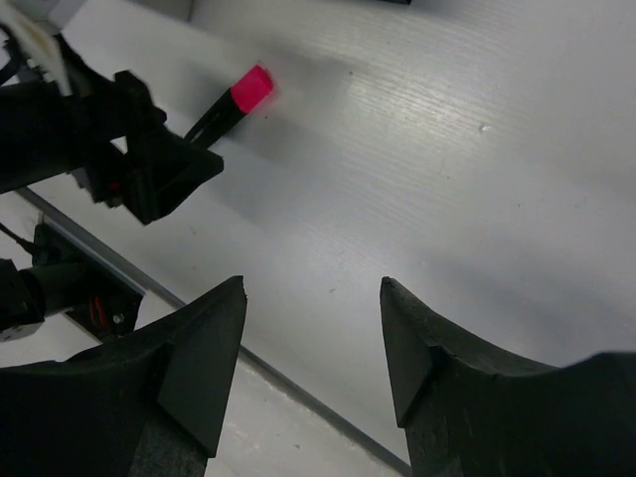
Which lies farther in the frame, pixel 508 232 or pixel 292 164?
pixel 292 164

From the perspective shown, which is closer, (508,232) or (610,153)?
(610,153)

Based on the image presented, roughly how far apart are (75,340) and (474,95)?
581 mm

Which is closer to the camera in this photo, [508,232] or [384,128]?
[508,232]

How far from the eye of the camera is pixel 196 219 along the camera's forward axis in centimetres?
39.7

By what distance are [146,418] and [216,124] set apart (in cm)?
31.5

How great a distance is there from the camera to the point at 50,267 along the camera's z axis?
450mm

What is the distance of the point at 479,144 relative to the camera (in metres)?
0.27

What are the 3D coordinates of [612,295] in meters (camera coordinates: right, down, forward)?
(0.185, 0.039, 0.249)

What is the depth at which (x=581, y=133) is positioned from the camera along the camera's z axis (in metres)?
0.24

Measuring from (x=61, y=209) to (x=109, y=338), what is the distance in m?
0.18

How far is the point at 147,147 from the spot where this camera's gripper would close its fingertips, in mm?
158

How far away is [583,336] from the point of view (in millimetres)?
260

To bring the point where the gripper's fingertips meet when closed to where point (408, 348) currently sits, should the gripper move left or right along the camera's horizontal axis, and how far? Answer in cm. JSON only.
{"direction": "right", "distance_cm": 2.6}

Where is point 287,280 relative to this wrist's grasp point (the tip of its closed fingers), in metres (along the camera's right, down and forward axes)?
(-0.030, 0.022, 0.212)

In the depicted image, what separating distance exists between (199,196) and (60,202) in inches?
9.46

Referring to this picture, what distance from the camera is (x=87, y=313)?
50.1 cm

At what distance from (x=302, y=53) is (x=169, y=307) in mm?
300

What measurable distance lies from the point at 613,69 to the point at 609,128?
0.03 metres

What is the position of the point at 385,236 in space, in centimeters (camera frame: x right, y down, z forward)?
(4.6, 0.0, 31.1)

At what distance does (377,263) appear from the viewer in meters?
0.32

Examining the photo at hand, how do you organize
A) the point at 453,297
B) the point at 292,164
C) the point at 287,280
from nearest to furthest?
1. the point at 453,297
2. the point at 292,164
3. the point at 287,280

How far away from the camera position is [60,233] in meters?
0.49

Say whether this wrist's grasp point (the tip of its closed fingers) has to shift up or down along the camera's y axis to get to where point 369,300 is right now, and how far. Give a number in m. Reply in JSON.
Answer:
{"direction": "down", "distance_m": 0.035}

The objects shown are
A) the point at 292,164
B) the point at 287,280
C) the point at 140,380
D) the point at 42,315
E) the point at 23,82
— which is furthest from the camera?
the point at 42,315

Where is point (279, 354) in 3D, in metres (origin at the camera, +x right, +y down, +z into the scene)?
(-0.046, 0.116, 0.380)

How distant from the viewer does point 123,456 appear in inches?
2.64
